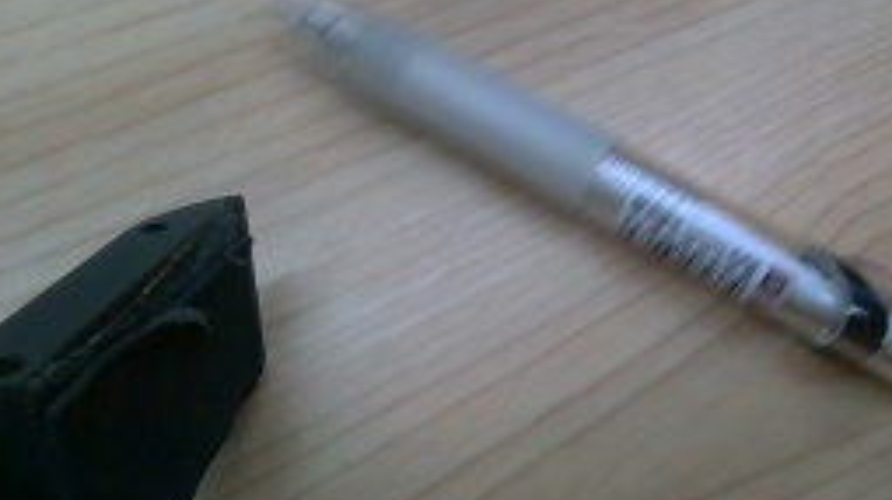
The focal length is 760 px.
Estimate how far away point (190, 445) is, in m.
0.072
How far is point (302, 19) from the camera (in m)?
0.118
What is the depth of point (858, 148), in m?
0.121
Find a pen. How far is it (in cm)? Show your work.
Location: (557, 155)
Opposite edges: (685, 275), (722, 207)
Apparent size = sqrt((722 - 685)^2 + (275 - 207)^2) = 77 px
Real size: about 1.1 cm
Depth = focal length * real size / apparent size = 760 * 1.1 / 77 = 10.9 cm
